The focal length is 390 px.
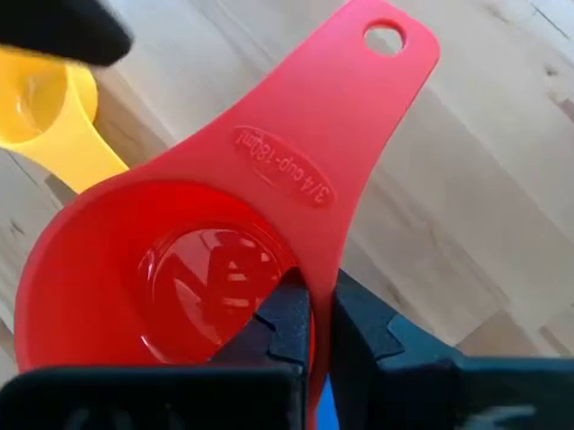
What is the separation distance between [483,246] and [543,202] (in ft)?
0.133

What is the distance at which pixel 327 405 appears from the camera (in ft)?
0.642

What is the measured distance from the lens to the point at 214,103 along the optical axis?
0.803 ft

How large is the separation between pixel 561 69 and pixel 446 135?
7.1cm

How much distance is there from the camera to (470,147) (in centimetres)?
22.5

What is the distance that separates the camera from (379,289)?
23.2 cm

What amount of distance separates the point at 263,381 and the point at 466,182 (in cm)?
22.1

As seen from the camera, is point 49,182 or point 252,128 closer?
point 252,128

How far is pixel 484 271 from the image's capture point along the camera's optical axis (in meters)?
0.225

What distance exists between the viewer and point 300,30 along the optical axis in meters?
0.238

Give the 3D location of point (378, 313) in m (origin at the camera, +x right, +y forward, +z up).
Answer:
(0.018, 0.076, -0.019)

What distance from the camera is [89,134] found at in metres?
0.213

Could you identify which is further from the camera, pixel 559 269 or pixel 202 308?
pixel 559 269

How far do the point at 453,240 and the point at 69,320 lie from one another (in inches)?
7.80

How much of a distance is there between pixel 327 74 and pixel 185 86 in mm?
178

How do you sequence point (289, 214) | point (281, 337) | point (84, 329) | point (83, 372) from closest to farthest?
point (83, 372) → point (281, 337) → point (289, 214) → point (84, 329)

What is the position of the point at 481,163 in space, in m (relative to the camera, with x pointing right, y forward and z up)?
(0.111, 0.225, 0.030)

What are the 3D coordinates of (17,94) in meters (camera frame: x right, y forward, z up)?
(-0.177, 0.250, 0.079)

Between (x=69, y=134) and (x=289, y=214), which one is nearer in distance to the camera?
(x=289, y=214)

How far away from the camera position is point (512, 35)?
22.2cm

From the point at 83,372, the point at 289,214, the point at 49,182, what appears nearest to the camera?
the point at 83,372

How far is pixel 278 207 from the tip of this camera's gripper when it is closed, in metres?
0.031

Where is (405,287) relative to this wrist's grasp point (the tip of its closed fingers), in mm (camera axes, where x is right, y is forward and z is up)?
(62, 121, -24)

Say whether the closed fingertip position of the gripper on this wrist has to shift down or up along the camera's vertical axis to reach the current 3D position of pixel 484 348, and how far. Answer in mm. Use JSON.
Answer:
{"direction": "down", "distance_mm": 58}

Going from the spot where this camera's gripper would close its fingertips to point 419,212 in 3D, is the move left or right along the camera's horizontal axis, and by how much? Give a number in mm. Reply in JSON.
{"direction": "right", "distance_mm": 69}

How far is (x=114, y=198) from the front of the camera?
0.323 ft
